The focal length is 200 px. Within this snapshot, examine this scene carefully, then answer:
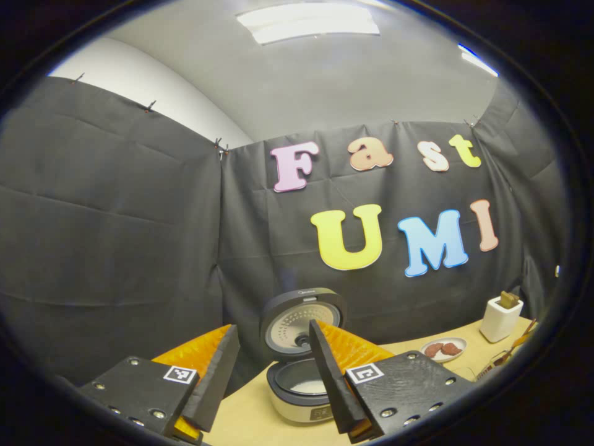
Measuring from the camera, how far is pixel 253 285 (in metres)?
0.934

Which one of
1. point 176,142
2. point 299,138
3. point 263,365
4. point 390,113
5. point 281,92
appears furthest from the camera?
point 390,113

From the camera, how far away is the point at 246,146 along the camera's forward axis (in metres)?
1.300

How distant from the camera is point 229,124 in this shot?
8.196ft

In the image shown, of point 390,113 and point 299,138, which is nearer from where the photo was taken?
point 299,138

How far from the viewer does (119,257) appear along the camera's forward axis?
0.511 metres

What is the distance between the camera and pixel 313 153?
3.714 feet

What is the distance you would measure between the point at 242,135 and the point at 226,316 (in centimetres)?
299.9

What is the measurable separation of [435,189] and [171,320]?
1498 mm

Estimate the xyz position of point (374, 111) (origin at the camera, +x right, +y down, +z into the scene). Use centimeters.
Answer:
(122.2, -188.0, 236.3)

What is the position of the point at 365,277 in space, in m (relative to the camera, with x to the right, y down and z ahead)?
(0.327, 0.283, 0.851)

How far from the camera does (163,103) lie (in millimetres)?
1228

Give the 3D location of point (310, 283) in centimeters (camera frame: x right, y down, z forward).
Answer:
(7.1, 32.1, 88.9)

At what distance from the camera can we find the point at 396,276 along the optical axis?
0.817 meters

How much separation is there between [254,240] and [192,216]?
0.368 m

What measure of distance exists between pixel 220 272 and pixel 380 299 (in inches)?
32.92

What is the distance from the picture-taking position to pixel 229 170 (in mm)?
1246

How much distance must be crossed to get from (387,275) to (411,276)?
0.132m

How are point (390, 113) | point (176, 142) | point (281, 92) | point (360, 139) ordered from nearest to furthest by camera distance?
1. point (176, 142)
2. point (360, 139)
3. point (281, 92)
4. point (390, 113)

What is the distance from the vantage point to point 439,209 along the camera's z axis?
2.778ft

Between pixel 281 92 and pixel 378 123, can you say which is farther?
pixel 281 92

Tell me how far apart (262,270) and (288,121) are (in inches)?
109.52
